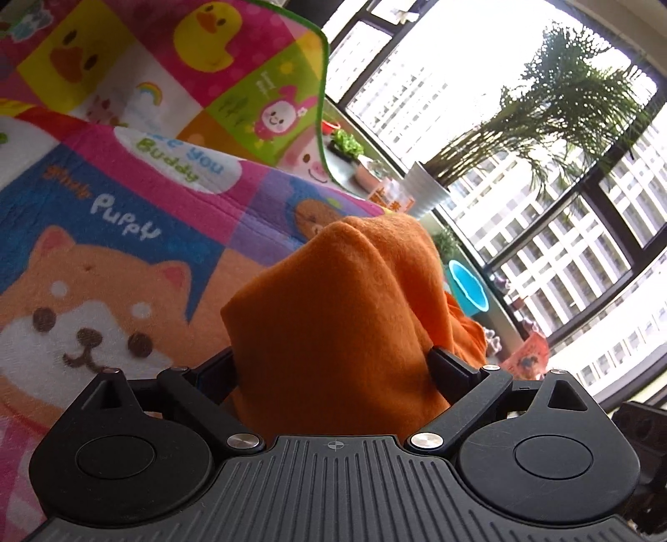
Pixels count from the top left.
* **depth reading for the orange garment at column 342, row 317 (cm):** 12.6
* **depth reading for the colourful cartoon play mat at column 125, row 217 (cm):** 20.1
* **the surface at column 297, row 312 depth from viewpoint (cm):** 13.0
